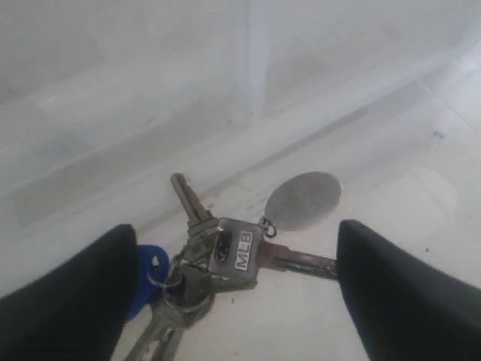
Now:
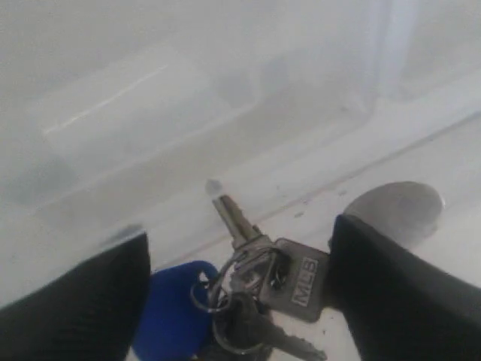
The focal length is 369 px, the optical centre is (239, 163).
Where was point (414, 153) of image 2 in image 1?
[297, 157]
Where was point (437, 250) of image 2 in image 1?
[315, 232]
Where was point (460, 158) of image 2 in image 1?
[330, 160]
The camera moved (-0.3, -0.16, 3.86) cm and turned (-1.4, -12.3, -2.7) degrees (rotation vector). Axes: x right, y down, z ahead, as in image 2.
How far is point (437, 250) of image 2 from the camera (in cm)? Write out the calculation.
Same point in image 1: (315, 232)
Lens distortion: small
Corrected for the turn = (315, 232) rotated by (1.4, 12.3, 2.7) degrees = (399, 233)
Parallax in x = 399 − 437 = -38 px
Pixels from centre = 399 − 239 = 160 px
Depth = (focal length × move right − pixels from centre × move ahead) ÷ parallax = (369 × (-0.3) − 160 × 3.86) ÷ (-38) = (-110.7 − 617.6) ÷ (-38) = -728.3 ÷ (-38) = 19.2 cm
